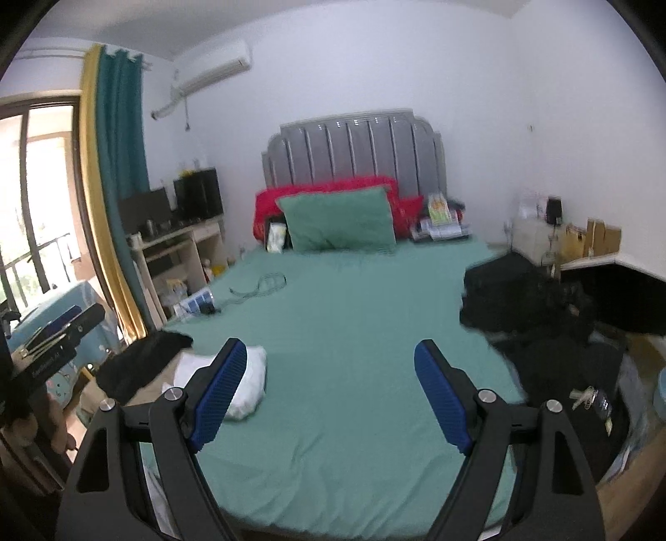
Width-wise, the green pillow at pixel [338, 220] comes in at 326 mm.
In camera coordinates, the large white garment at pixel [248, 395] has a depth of 478 mm.
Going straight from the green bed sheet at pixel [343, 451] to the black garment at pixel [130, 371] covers 562 mm.
